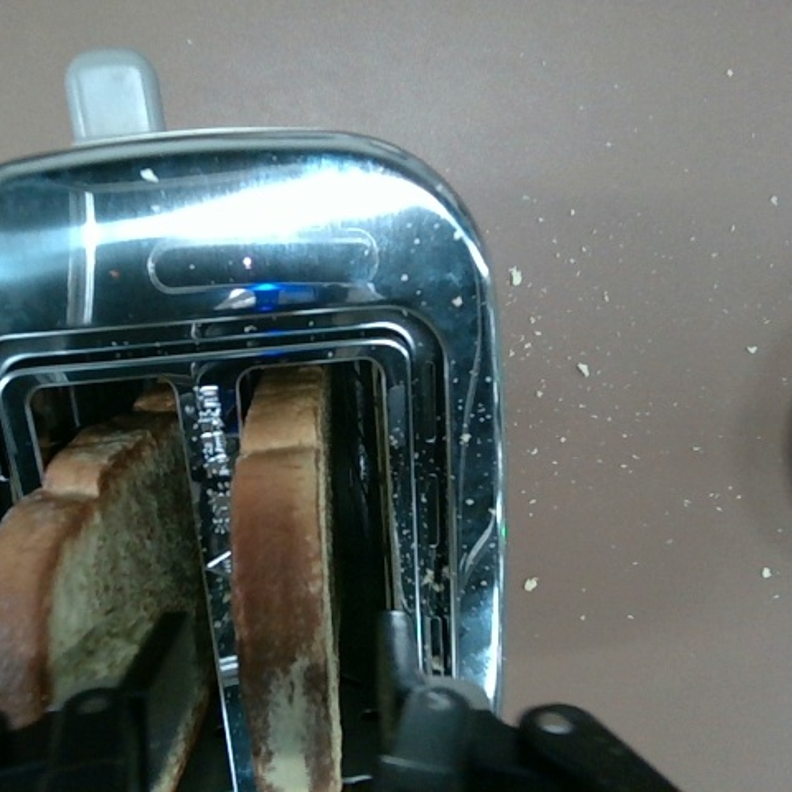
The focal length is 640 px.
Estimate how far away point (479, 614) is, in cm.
17.9
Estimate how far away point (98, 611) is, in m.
0.147
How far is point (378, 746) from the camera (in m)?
0.194
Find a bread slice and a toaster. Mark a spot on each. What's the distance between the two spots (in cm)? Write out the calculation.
Bread slice: pixel (279, 487), depth ≈ 13.0 cm
Toaster: pixel (114, 264), depth ≈ 14.5 cm
Difference across the image ≈ 6.2 cm
Depth difference = 14.5 - 13.0 = 1.5 cm
Distance = √(difference across the image² + depth difference²) = √(6.2² + 1.5²) = 6.4 cm
